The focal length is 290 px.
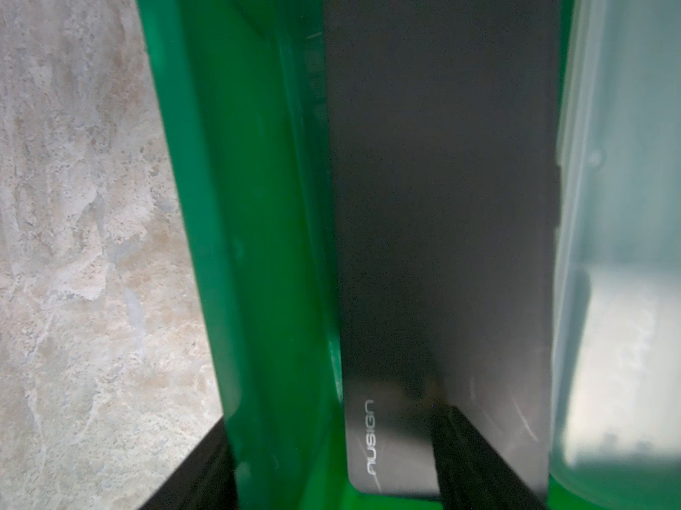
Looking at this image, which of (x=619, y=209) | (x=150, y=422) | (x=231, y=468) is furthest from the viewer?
(x=150, y=422)

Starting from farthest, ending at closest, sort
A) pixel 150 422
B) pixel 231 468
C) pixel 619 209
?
pixel 150 422
pixel 619 209
pixel 231 468

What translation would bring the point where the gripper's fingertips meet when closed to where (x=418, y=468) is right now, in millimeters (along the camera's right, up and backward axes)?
(25, -16, 0)

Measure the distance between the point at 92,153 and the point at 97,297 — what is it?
0.240 ft

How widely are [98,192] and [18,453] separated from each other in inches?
7.10

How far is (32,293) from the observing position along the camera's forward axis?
17.1 centimetres

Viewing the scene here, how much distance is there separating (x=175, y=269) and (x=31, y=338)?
116mm

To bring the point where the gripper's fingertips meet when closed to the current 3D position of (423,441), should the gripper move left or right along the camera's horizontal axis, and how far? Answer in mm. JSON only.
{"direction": "right", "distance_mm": 27}

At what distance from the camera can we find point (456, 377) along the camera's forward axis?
0.092 meters

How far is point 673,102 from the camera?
0.090m

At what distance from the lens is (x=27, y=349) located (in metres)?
0.177

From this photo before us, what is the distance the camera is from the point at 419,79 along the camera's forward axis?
0.303 feet

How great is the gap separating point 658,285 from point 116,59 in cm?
24.6

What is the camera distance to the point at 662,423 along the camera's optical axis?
0.102 meters

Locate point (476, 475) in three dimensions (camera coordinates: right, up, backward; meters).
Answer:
(0.032, -0.048, -0.066)

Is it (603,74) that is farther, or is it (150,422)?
(150,422)

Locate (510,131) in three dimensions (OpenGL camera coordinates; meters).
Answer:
(0.053, 0.036, -0.089)

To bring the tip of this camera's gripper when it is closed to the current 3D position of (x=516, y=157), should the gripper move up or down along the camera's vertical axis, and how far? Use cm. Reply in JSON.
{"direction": "up", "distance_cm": 8.0}

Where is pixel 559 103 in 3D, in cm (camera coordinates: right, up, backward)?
(6.6, 4.3, -8.6)

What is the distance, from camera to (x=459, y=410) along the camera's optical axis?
0.090 meters

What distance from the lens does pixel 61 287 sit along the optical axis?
0.166 m

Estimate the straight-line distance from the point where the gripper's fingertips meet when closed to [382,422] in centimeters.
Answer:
1.4

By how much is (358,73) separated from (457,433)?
0.107 meters

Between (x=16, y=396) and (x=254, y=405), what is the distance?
0.219m

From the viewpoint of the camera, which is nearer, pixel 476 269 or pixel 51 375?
pixel 476 269

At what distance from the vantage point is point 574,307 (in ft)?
0.343
